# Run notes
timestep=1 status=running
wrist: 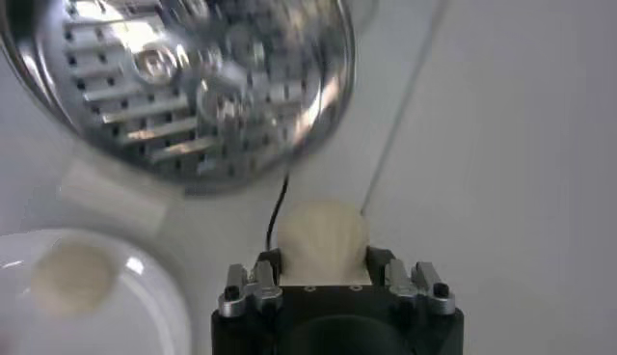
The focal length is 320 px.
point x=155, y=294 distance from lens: 42.3 centimeters.
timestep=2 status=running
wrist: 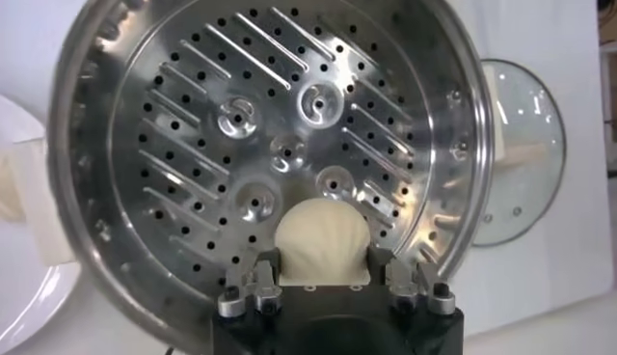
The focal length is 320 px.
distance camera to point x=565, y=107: 51.7 centimeters.
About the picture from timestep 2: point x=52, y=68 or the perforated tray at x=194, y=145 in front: The perforated tray at x=194, y=145.
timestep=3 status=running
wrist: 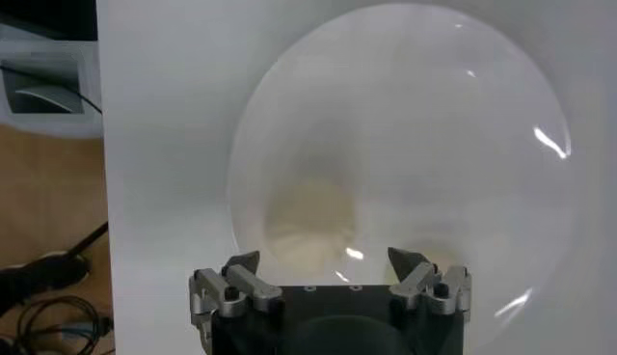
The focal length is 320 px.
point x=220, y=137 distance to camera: 28.8 centimeters.
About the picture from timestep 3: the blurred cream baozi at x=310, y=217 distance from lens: 29.4 centimeters.
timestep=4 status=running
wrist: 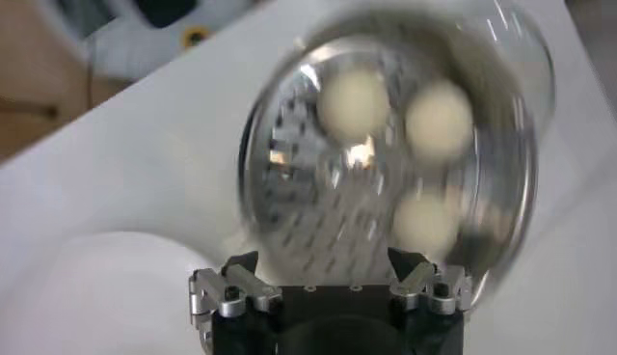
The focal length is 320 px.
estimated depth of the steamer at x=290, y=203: 33.0 centimeters.
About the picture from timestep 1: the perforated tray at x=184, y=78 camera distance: 33.0 centimeters.
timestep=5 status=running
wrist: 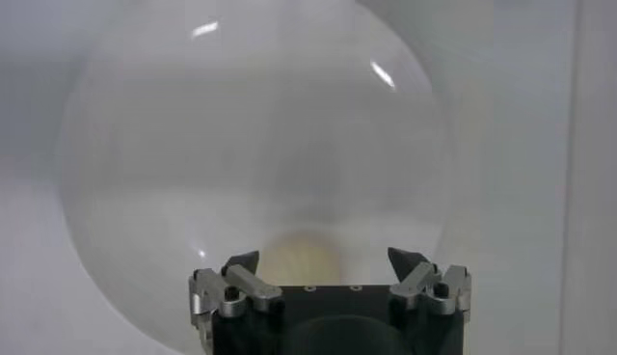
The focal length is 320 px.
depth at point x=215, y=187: 26.8 centimeters.
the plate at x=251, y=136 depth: 27.1 centimeters.
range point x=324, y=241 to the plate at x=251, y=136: 11.3 centimeters.
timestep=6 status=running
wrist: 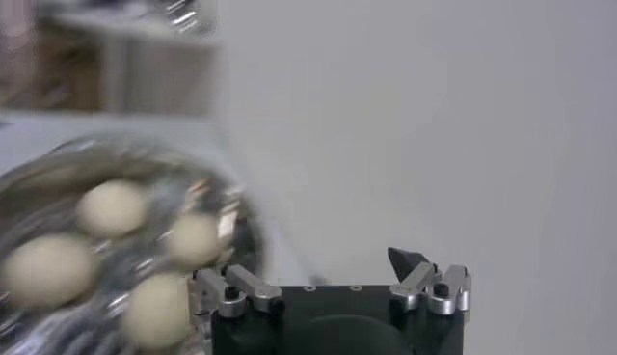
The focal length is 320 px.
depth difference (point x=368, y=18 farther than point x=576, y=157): 17.4 centimeters.
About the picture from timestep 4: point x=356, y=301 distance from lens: 15.5 centimeters.
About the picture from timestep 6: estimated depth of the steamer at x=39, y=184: 37.1 centimeters.
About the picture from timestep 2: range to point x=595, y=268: 56.0 centimeters.
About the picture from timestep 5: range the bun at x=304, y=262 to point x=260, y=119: 13.2 centimeters.
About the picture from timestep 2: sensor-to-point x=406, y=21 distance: 25.4 centimeters.
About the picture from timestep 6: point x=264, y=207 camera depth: 78.0 centimeters.
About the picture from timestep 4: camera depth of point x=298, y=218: 33.4 centimeters.
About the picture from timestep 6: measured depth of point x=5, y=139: 64.0 centimeters.
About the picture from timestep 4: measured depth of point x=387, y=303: 15.3 centimeters.
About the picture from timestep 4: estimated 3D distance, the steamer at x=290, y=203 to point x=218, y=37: 27.8 centimeters.
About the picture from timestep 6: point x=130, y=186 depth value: 43.2 centimeters.
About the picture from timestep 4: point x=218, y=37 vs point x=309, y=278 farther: Point x=218, y=37.
